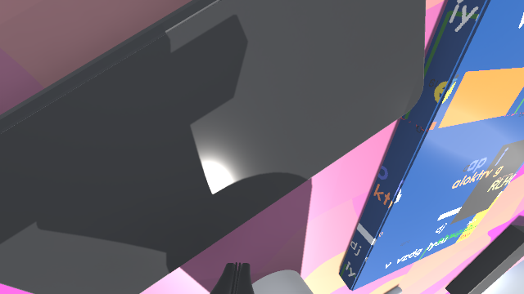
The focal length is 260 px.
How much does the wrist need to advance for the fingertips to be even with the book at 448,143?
2.3 centimeters
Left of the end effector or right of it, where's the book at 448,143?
Right
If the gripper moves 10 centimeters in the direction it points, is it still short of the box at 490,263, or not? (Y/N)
Y
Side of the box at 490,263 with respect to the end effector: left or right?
Right
